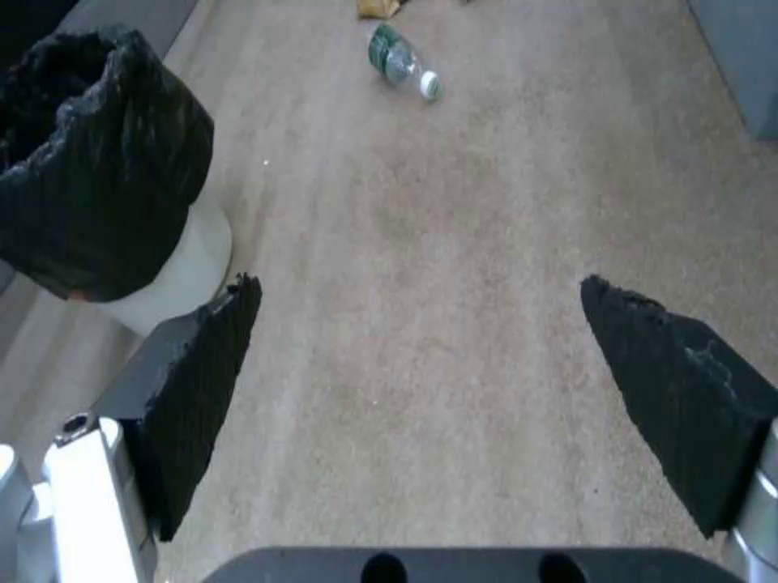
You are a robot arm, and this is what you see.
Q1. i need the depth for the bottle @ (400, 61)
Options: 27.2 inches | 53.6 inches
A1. 27.2 inches

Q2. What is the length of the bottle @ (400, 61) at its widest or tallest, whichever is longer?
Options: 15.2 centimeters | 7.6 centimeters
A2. 15.2 centimeters

